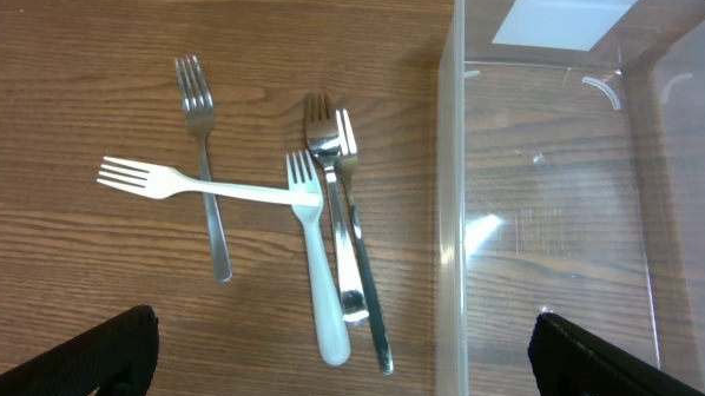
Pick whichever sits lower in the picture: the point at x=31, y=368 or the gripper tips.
The point at x=31, y=368
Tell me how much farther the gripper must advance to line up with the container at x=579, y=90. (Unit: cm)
26.3 cm
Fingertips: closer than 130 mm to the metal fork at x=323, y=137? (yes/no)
No
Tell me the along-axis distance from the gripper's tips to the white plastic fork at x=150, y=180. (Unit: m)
0.206 m
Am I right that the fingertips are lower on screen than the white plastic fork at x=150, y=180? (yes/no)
Yes
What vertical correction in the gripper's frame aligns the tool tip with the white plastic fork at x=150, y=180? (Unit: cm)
Down by 5.6 cm
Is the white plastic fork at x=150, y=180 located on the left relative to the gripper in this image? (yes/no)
Yes
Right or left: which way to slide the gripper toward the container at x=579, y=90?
Right
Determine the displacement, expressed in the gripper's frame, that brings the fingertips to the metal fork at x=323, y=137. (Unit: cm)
Left by 1.8 cm, down by 2.5 cm, forward by 22.4 cm
